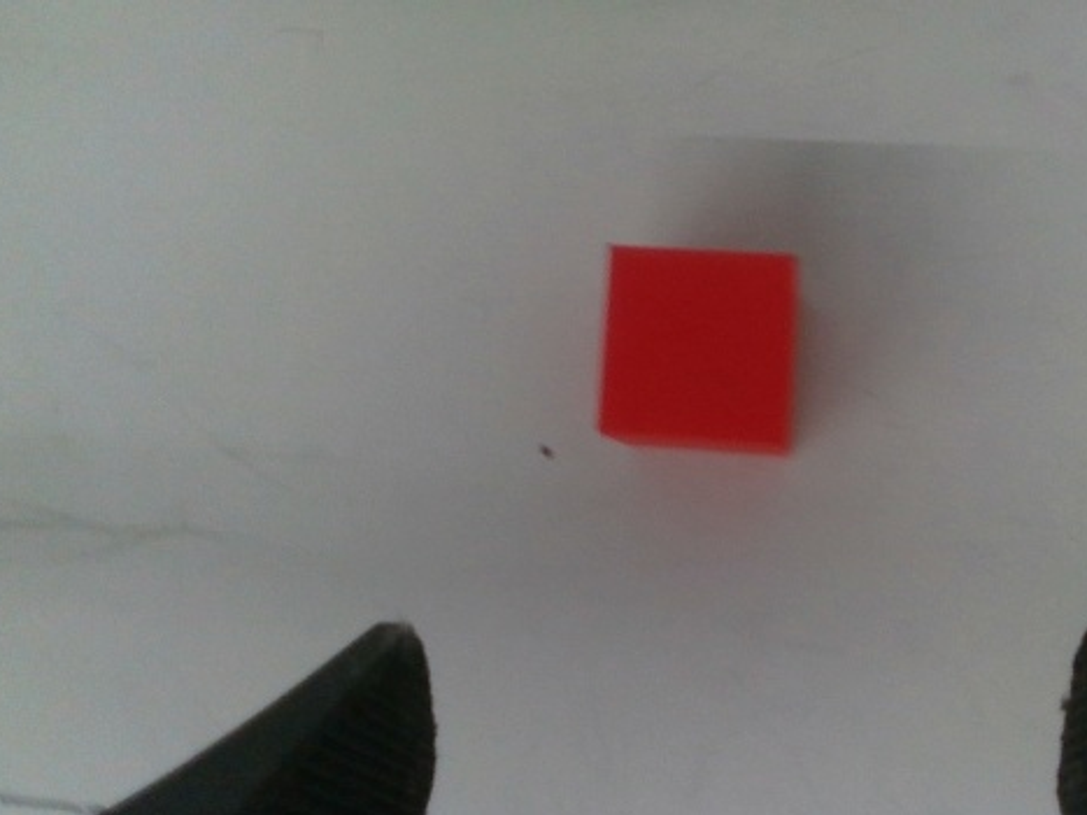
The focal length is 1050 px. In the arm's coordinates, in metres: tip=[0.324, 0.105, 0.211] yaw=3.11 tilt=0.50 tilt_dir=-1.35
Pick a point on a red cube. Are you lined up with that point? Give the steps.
Red cube: pixel (697, 350)
Where the gripper would land: (803, 610)
Gap right in the image ~ -0.026 m
Gap up in the image ~ 0.069 m
Image right, in the arm's axes = (cos(yaw), sin(yaw)) = (cos(3.11), sin(3.11)) = (-1.000, 0.032)
Image up, in the arm's axes = (-sin(yaw), cos(yaw)) = (-0.032, -1.000)
Move = gap right * image right + gap up * image up = -0.026 * (-1.000, 0.032) + 0.069 * (-0.032, -1.000) = (0.024, -0.070) m
Goal = tip + move = (0.324, 0.105) + (0.024, -0.070) = (0.348, 0.035) m
Length of the move = sqrt(0.024**2 + (-0.070)**2) = 0.074 m
Lined up (within 0.02 m)? 0.074 >= 0.02, so no
